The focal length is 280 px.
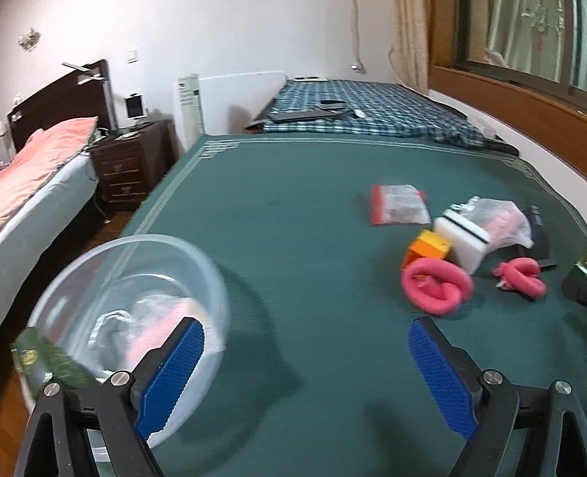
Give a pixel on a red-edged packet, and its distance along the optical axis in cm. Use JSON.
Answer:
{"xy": [397, 204], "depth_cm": 30.2}

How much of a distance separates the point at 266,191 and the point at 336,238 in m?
0.135

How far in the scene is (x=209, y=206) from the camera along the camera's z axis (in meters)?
0.363

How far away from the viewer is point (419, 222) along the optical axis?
0.990ft

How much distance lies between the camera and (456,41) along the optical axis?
0.848 m

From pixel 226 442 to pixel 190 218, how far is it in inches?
10.63

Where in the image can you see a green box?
(46,364)

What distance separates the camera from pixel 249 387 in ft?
0.592

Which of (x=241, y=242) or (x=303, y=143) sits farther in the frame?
(x=303, y=143)

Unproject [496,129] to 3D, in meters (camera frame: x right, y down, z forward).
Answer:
(0.591, -0.326, 0.614)

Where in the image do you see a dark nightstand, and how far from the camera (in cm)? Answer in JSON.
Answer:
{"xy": [130, 163], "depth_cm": 151.1}

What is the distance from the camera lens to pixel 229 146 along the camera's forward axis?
0.520 metres

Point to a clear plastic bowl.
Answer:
(80, 276)

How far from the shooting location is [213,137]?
57.2 centimetres

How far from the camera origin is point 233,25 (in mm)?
1314

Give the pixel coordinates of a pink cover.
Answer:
[12,199]

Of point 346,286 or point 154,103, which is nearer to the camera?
point 346,286

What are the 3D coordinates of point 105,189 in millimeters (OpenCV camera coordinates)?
(-1330, -348, 1619)

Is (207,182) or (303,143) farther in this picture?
(303,143)

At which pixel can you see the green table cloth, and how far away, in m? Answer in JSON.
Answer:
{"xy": [307, 204], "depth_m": 0.355}

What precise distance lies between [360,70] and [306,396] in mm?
1736

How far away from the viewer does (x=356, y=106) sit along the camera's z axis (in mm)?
772

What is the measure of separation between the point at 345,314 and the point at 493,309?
0.149 metres
